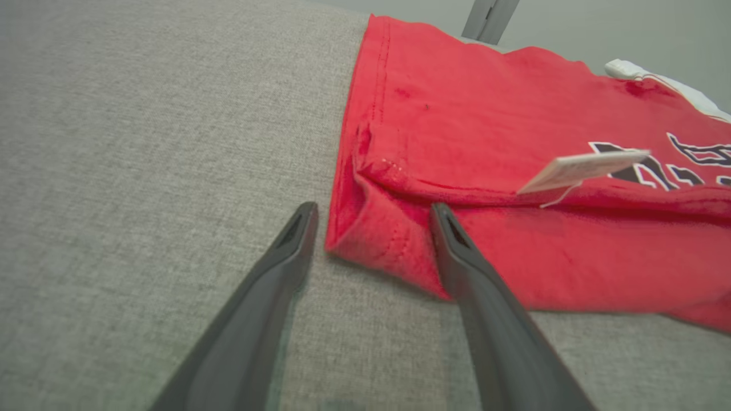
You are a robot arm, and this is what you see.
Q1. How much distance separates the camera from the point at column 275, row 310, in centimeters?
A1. 6.8

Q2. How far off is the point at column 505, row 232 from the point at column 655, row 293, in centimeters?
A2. 6.2

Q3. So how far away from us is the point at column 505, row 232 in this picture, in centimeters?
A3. 10.9

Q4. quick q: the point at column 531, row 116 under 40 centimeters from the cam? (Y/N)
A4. Y.

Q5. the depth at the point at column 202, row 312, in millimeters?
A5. 79

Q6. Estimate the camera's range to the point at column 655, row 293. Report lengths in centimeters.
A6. 10.2

